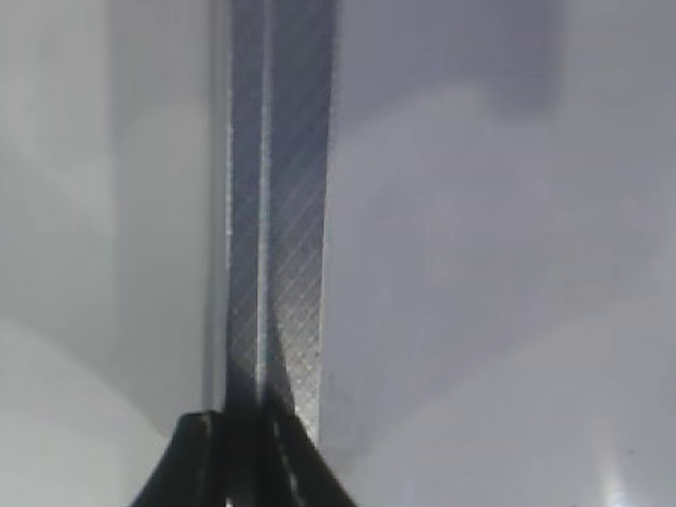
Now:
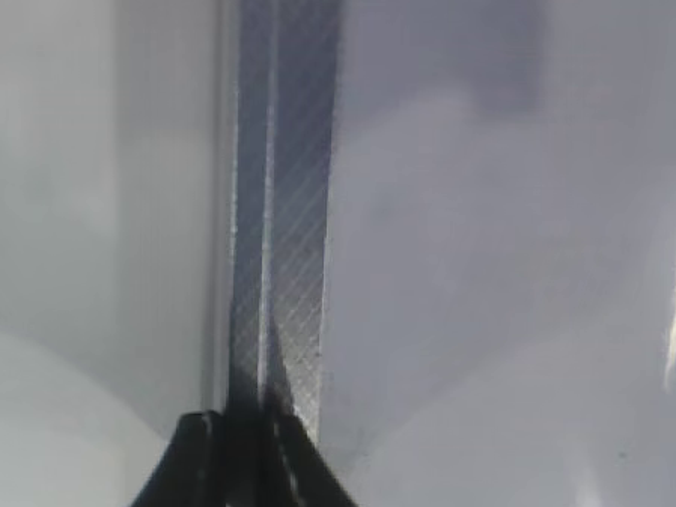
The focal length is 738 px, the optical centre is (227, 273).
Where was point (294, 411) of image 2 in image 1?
moved
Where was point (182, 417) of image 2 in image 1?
on the gripper
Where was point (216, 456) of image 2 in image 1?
on the gripper
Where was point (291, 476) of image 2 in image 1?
on the gripper
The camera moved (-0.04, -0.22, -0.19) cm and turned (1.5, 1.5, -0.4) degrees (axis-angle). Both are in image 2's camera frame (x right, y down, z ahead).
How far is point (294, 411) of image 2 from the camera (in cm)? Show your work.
In image 1: it moved, so can't triangulate
Estimated depth ≈ 11.2 cm
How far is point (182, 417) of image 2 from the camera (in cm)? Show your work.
In image 1: it moves with the camera, so can't triangulate
Estimated depth ≈ 11.7 cm
